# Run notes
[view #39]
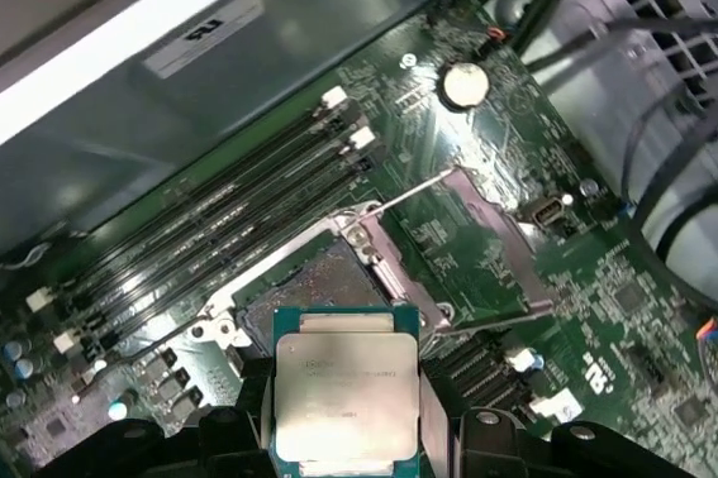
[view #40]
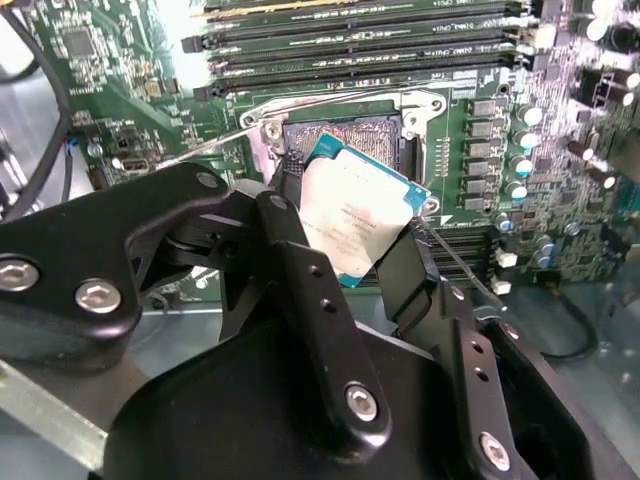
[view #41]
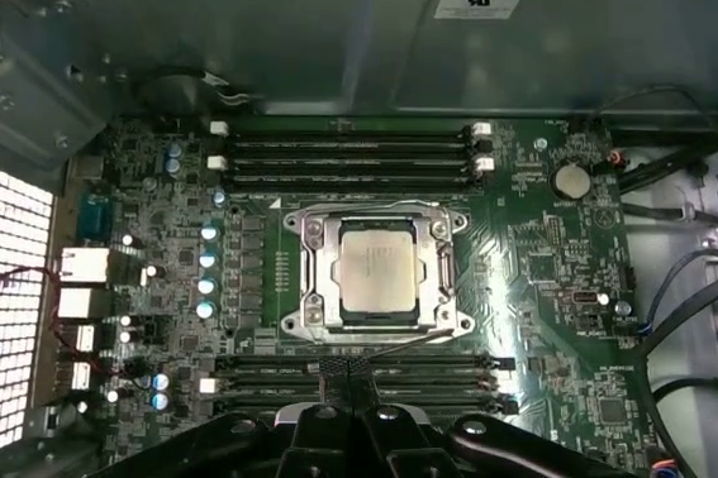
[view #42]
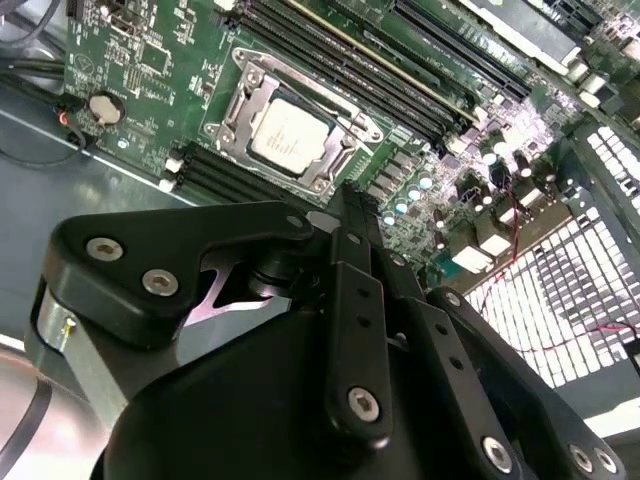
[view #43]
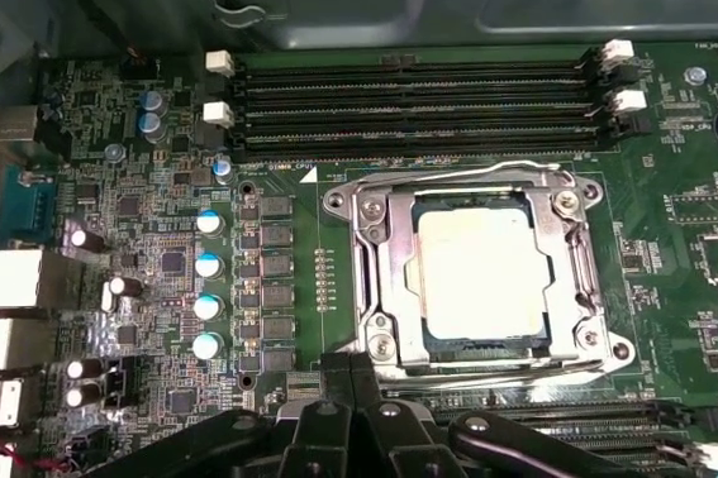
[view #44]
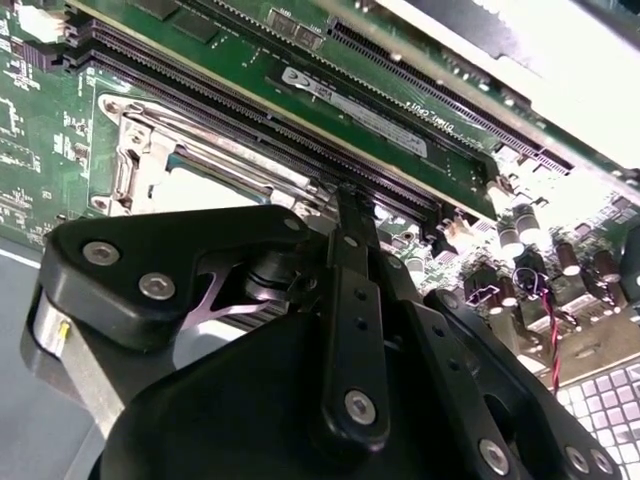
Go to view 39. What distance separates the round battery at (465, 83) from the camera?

About 224 mm

